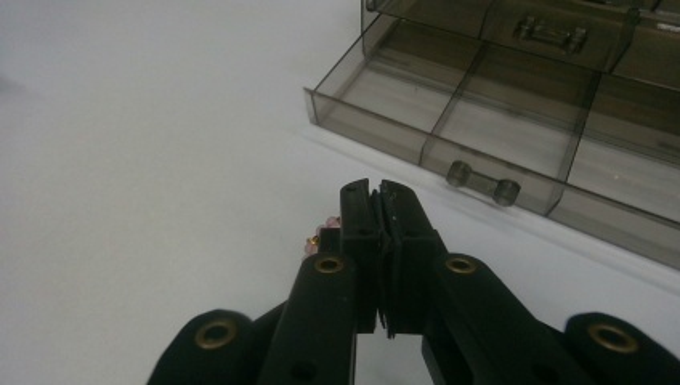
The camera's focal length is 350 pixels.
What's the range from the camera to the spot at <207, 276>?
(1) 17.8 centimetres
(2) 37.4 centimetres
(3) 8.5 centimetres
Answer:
(1)
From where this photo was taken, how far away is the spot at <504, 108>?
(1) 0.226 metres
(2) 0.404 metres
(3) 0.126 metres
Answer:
(1)
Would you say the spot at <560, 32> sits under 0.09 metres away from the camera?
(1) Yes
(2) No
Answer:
(2)
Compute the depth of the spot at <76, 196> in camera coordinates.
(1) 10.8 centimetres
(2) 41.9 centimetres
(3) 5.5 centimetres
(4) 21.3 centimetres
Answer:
(4)
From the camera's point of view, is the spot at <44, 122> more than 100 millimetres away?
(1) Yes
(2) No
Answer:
(1)
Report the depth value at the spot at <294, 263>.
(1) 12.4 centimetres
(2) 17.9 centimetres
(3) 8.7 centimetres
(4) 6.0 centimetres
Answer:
(2)
